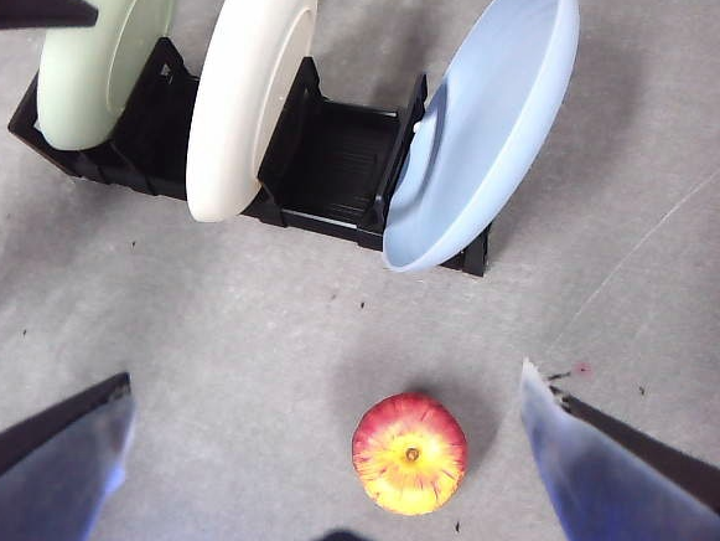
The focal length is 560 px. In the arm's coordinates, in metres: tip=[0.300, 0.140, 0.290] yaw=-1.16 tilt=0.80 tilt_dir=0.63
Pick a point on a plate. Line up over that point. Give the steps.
Plate: at (487, 122)
Where the gripper would land: (415, 474)
Offset right in the image ≈ 0.061 m
Offset up in the image ≈ 0.199 m
Image right, in the arm's axes = (cos(yaw), sin(yaw)) = (cos(-1.16), sin(-1.16)) = (0.399, -0.917)
Image up, in the arm's axes = (-sin(yaw), cos(yaw)) = (0.917, 0.399)
Move = offset right × image right + offset up × image up = 0.061 × (0.399, -0.917) + 0.199 × (0.917, 0.399) = (0.207, 0.023) m
New position = tip + move = (0.300, 0.140) + (0.207, 0.023) = (0.507, 0.163) m
Length of the move = √(0.207² + 0.023²) = 0.208 m
Lined up before the move (within 0.02 m)? 0.208 ≥ 0.02, so no
